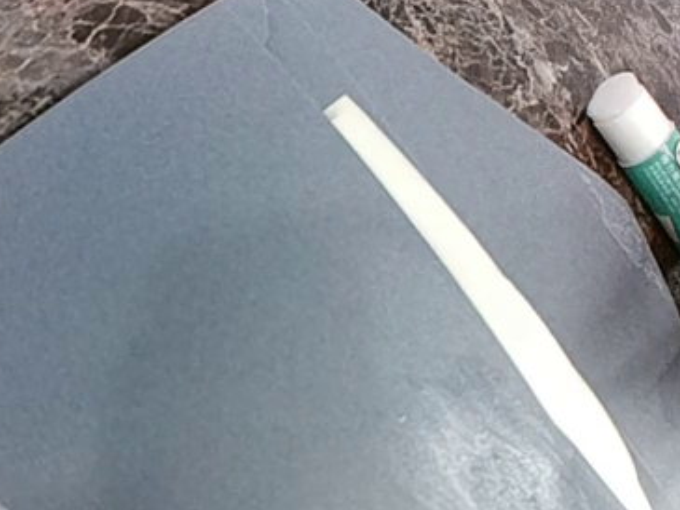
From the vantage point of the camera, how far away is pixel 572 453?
0.472 ft

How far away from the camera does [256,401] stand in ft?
0.355

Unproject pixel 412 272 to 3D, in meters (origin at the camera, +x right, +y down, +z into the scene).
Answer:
(0.015, 0.004, 0.134)

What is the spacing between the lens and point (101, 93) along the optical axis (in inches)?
4.42

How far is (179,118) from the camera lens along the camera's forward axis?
0.119 m

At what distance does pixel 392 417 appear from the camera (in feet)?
0.396

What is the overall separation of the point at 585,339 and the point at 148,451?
4.49 inches

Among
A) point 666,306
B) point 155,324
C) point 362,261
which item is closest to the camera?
point 155,324

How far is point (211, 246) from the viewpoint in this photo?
11.3cm

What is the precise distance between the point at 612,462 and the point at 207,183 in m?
0.121

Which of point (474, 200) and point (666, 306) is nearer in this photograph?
point (474, 200)

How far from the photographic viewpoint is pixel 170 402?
101 mm

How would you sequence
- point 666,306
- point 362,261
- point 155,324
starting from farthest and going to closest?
point 666,306
point 362,261
point 155,324

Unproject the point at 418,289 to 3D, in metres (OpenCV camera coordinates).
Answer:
(0.016, 0.007, 0.134)

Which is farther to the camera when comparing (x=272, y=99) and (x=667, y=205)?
(x=667, y=205)

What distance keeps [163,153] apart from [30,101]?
0.088 ft

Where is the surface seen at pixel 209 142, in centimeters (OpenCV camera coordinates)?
(-2.5, -2.2, 12.0)

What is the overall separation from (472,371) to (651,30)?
212 mm

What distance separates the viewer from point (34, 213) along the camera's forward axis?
9.9 cm

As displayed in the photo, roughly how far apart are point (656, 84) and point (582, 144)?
0.084 metres

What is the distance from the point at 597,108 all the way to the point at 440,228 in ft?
0.284

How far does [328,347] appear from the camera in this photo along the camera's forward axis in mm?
119

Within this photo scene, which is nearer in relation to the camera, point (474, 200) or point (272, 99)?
point (272, 99)
